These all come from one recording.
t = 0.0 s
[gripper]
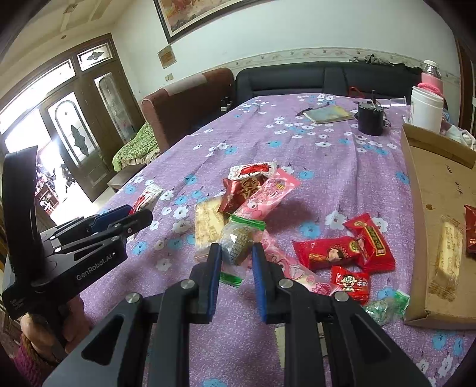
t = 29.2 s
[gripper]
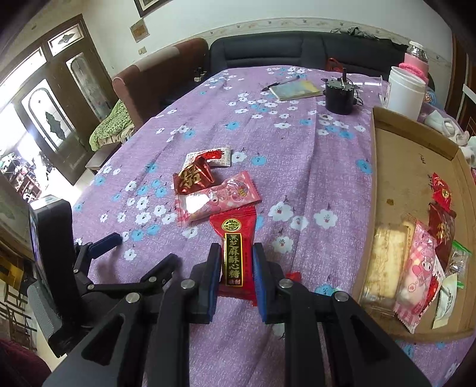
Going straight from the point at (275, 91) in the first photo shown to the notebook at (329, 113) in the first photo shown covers 116.0 centimetres.
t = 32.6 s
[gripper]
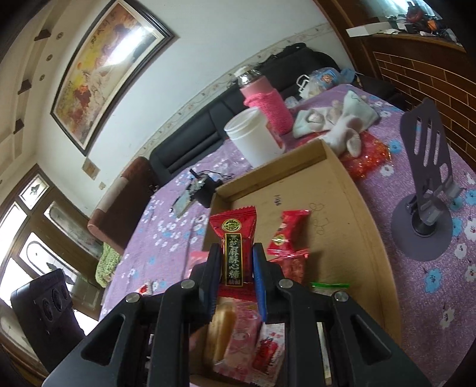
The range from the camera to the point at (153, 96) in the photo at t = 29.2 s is 112.7 centimetres.
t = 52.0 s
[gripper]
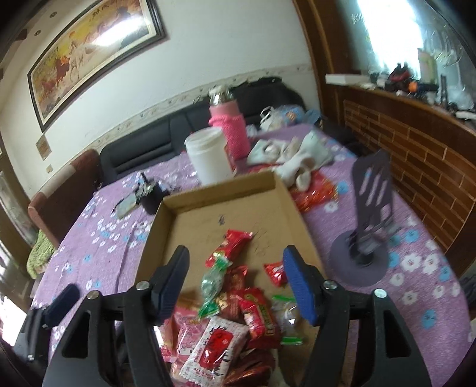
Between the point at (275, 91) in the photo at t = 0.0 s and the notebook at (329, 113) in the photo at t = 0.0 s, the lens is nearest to the notebook at (329, 113) in the photo at t = 0.0 s.
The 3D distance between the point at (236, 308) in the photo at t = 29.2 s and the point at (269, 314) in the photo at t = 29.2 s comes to 9.6 centimetres.
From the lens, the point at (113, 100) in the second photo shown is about 235.8 centimetres away.
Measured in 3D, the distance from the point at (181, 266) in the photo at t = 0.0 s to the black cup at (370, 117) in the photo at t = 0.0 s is 39.5 centimetres.
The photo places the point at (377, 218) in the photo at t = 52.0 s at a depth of 13.5 centimetres.
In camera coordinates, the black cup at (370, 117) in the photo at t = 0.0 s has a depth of 25.3 centimetres.
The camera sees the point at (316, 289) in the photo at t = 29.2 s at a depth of 13.9 centimetres.
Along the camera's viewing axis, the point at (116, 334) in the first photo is 4.7 centimetres out.
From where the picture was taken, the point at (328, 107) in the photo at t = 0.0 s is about 40.7 centimetres away.
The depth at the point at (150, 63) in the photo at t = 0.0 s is 195.4 centimetres.
